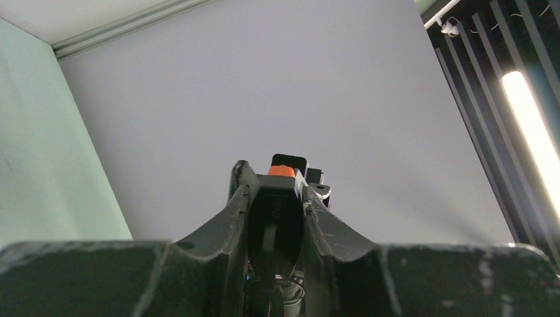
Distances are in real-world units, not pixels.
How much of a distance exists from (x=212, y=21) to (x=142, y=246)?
0.841 meters

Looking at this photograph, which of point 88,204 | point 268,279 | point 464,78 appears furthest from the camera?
point 464,78

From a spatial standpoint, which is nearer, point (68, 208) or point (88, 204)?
point (68, 208)

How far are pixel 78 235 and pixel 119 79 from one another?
1.384 ft

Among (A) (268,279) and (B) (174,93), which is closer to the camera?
(A) (268,279)

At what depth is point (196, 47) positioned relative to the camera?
2.493 ft

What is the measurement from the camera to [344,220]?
30.41 inches

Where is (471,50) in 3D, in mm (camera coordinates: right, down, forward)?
(1416, -811, 2106)

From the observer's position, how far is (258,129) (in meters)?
0.764

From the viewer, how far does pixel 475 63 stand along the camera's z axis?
6.879 ft

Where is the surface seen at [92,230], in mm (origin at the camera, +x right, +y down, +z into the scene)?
(-375, 142, 557)

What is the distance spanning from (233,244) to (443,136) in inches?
33.84

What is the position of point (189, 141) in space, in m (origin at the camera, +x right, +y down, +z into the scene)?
(-0.244, -0.046, 0.752)

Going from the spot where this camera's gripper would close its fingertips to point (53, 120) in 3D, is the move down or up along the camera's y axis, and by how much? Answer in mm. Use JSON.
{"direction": "up", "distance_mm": 98}

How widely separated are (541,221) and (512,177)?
342 mm

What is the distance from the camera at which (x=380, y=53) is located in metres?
0.789

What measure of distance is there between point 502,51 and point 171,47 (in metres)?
2.205

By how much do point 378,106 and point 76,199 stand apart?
740 mm

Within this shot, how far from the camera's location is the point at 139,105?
746mm

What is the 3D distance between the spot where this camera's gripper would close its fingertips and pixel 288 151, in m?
0.620

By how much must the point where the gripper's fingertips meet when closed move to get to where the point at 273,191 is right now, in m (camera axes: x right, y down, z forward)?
(-0.002, -0.006, -0.032)

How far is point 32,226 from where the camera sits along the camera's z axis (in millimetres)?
432

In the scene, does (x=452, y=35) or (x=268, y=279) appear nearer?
(x=268, y=279)

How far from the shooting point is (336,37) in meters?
0.783

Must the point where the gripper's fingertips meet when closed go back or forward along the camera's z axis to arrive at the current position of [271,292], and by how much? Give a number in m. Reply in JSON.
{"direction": "back", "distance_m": 0.032}

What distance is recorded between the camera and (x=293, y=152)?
2.516 feet

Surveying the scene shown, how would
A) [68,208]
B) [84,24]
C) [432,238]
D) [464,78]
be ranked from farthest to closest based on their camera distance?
[464,78] > [432,238] > [84,24] > [68,208]
